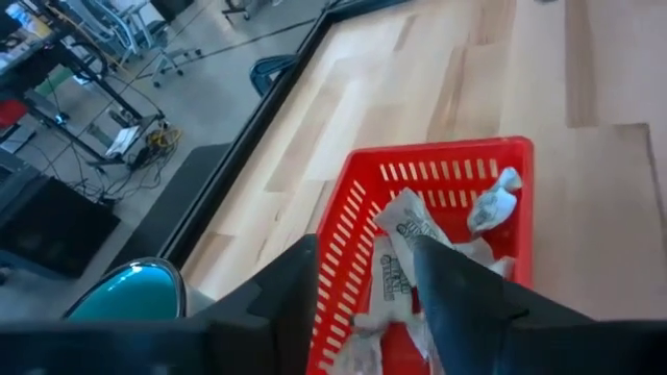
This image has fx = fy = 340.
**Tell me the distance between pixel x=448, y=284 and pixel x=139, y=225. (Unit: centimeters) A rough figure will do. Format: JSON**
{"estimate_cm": 247}

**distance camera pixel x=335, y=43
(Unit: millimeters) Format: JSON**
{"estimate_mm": 498}

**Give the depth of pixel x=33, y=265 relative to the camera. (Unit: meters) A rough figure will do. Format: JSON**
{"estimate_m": 1.94}

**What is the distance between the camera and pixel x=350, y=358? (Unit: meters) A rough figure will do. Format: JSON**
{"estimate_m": 0.19}

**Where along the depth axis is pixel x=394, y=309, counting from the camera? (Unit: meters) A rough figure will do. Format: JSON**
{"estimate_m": 0.20}

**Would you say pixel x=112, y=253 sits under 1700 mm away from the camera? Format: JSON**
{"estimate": false}

